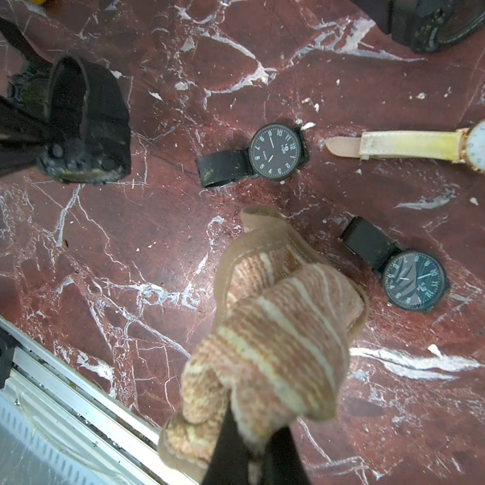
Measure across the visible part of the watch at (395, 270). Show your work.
Actual size ≈ 7.8 cm
Opposite edges: (339, 239), (442, 296)
Size in the image = √((442 - 339)² + (296 - 239)²) = 118 px
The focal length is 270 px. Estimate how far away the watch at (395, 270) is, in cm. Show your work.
Distance from the camera = focal length · actual size / size in the image = 270 · 7.8 / 118 = 17.8 cm
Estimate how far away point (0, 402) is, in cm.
35.6
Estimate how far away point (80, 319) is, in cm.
30.6
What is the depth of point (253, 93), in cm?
22.3
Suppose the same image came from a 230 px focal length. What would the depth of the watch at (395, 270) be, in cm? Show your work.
Distance from the camera = focal length · actual size / size in the image = 230 · 7.8 / 118 = 15.2 cm
